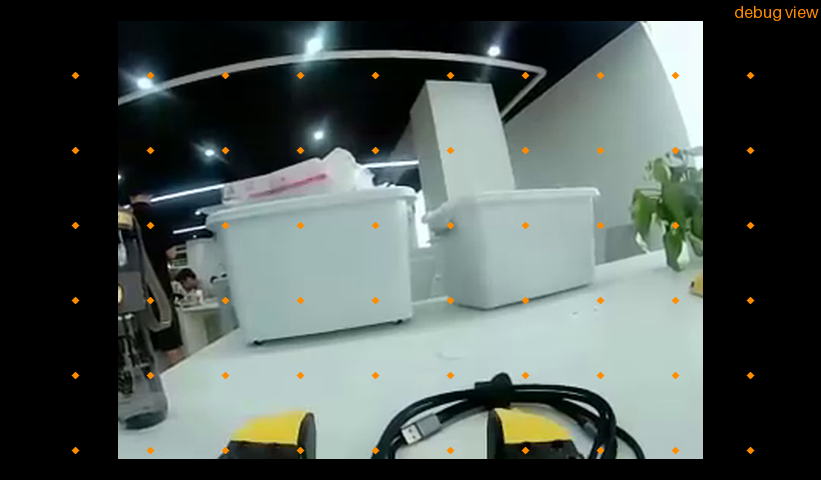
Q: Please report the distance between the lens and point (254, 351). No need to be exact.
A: Looks like 52 cm.
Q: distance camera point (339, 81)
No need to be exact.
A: That's 316 cm.
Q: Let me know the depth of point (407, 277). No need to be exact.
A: Roughly 66 cm.
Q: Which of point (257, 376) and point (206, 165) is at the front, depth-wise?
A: Point (257, 376) is in front.
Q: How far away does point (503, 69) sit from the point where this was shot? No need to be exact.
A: The depth is 319 cm.
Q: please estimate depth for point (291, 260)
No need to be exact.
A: 59 cm, roughly.
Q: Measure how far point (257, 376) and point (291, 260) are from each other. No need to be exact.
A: Best guess: 26 cm.
